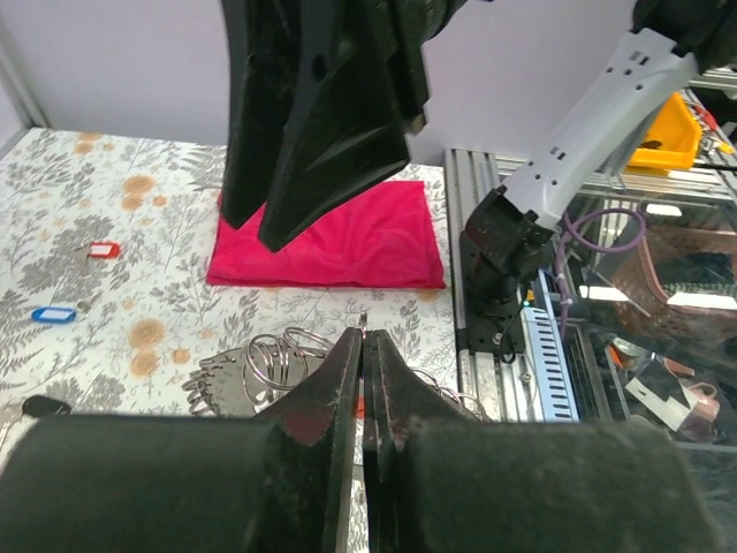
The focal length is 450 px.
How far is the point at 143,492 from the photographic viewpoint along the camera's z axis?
0.098 ft

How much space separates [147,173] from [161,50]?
19.3 cm

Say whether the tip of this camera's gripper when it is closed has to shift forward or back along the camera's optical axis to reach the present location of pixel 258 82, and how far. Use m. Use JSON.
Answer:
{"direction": "forward", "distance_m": 0.046}

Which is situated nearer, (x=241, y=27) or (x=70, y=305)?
(x=241, y=27)

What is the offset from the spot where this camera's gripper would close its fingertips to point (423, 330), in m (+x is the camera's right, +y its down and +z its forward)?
(0.068, 0.041, 0.408)

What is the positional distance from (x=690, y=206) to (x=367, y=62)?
2.669 ft

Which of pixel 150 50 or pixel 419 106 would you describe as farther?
pixel 150 50

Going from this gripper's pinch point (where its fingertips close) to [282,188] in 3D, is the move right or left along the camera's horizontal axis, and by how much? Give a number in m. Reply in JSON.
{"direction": "left", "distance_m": 0.033}

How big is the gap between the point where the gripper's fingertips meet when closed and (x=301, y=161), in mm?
81

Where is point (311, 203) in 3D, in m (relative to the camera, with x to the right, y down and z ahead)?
(-0.027, -0.036, 0.202)

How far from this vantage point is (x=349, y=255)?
605mm

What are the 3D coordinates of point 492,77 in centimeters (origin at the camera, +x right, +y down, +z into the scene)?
(19.2, -32.6, 70.8)

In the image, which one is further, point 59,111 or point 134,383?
point 59,111

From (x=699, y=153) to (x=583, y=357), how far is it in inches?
23.96

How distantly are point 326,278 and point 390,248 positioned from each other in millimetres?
101

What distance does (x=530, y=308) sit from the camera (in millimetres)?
593

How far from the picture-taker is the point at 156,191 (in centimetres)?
67.6

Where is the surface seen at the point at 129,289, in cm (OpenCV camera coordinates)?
(-30.4, 0.9, 55.9)

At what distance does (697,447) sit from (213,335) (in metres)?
0.561

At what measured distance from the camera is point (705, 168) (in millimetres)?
841

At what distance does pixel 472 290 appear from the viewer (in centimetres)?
58.1

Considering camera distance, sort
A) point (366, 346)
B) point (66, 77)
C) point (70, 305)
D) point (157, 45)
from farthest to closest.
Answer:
1. point (66, 77)
2. point (157, 45)
3. point (70, 305)
4. point (366, 346)

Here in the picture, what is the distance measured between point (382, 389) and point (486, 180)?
721 mm

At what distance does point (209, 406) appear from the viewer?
18.63 inches

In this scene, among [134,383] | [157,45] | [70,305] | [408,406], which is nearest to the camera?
[408,406]

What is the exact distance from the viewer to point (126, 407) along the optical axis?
0.466 meters

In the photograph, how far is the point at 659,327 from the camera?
1.939ft
